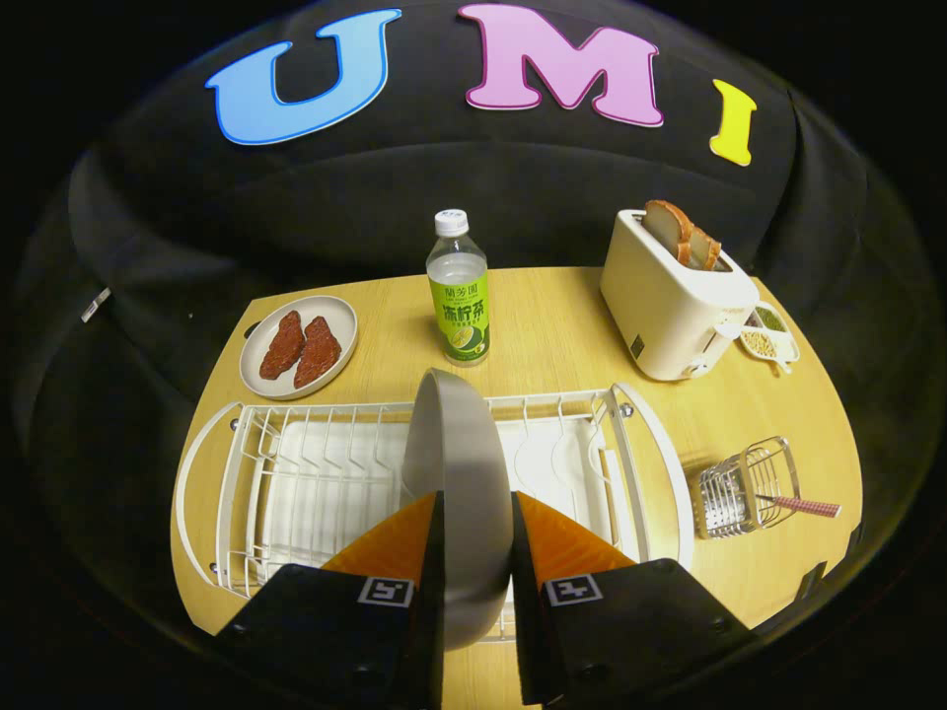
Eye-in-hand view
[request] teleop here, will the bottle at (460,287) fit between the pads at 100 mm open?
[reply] Yes
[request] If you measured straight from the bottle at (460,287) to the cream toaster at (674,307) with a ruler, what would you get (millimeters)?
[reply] 220 mm
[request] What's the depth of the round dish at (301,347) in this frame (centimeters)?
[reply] 41 cm
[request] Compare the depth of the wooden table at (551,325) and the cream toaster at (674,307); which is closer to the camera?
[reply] The cream toaster
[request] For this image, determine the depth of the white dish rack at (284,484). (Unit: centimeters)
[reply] 29 cm
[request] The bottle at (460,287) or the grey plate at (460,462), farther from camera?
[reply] The bottle
